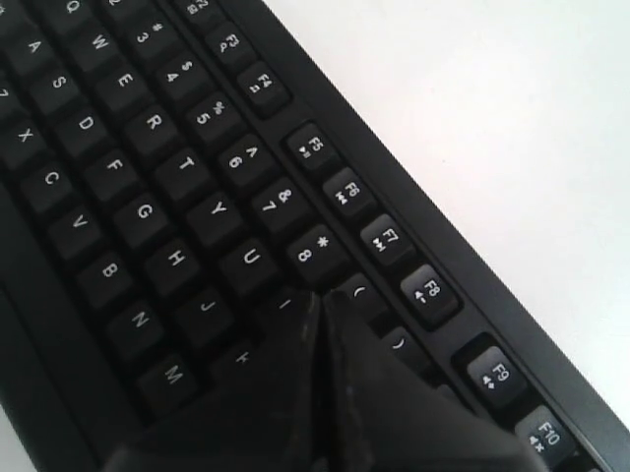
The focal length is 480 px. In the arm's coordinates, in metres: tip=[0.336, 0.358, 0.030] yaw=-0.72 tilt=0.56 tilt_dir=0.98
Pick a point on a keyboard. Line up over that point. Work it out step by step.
Keyboard: at (193, 181)
Going straight down, the gripper lands at: (323, 346)
Offset right in the picture ≈ -0.042 m
Offset up in the picture ≈ 0.050 m
Picture right, in the arm's axes = (cos(yaw), sin(yaw)) = (cos(-0.72), sin(-0.72)) = (0.752, -0.659)
Picture up, in the arm's axes = (-sin(yaw), cos(yaw)) = (0.659, 0.752)
Move = offset right · picture right + offset up · picture up = -0.042 · (0.752, -0.659) + 0.050 · (0.659, 0.752) = (0.001, 0.065) m
New position = tip + move = (0.336, 0.358) + (0.001, 0.065) = (0.337, 0.423) m
Length of the move = √(0.001² + 0.065²) = 0.065 m
Lined up before moving (within 0.02 m)? 0.065 ≥ 0.02, so no
